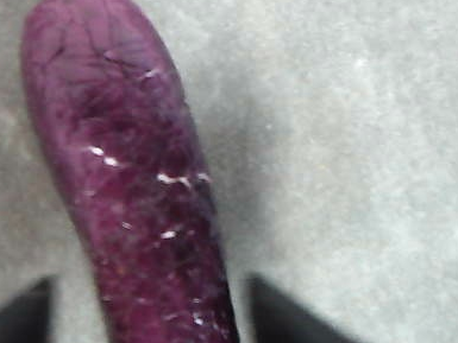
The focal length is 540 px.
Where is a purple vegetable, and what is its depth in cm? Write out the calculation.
Location: (143, 242)
Opposite edges: (86, 250), (214, 211)
Size in pixels = √((214 − 86)² + (250 − 211)²) = 134 px
Actual size ≈ 3.1 cm
Depth = focal length × actual size / size in pixels = 540 × 3.1 / 134 = 12.5 cm
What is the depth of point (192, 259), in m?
0.121
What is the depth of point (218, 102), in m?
0.163
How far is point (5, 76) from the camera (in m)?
0.155
